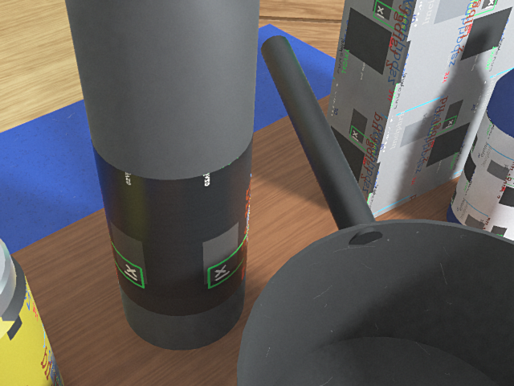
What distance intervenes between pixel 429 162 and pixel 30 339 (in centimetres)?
34.0

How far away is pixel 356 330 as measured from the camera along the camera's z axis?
0.392 metres

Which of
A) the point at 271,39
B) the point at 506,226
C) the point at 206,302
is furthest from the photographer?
the point at 506,226

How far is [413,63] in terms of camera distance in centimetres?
38.6

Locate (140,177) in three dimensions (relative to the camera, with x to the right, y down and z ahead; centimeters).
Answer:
(-5.7, -0.8, 28.5)

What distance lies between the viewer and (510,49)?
448mm

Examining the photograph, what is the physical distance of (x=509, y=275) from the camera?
1.083ft

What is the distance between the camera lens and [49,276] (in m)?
0.430

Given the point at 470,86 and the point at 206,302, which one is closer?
the point at 206,302

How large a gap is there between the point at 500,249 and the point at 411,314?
8.2cm

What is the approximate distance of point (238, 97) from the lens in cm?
27.2

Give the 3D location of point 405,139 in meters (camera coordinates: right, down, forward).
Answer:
(0.113, -0.041, 0.440)

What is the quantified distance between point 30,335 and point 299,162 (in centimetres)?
31.2

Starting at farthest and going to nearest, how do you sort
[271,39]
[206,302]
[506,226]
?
[506,226] > [271,39] > [206,302]

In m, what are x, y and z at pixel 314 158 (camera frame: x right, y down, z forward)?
(0.036, -0.022, 0.357)

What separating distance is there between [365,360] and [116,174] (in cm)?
21.0

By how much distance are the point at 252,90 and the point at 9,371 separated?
180 millimetres

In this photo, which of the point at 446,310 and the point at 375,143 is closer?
the point at 446,310

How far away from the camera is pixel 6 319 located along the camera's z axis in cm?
26.7

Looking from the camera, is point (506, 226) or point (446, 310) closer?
point (446, 310)

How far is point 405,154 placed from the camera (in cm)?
45.5

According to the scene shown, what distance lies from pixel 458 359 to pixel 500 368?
2.9cm

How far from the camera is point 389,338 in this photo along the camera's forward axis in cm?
39.9
